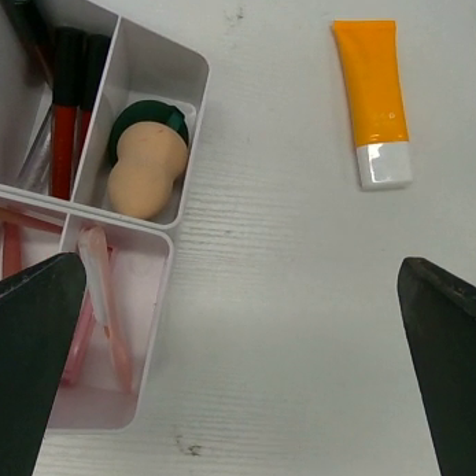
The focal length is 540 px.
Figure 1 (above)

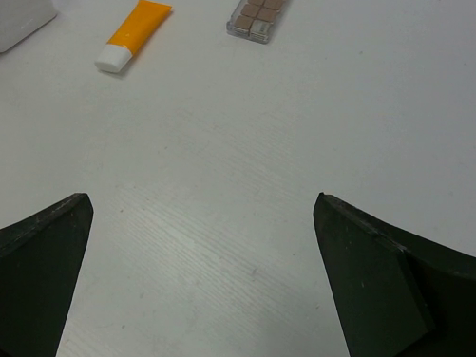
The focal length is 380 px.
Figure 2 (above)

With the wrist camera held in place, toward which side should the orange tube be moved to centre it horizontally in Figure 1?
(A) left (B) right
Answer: (A) left
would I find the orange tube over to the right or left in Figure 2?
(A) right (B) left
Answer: (B) left
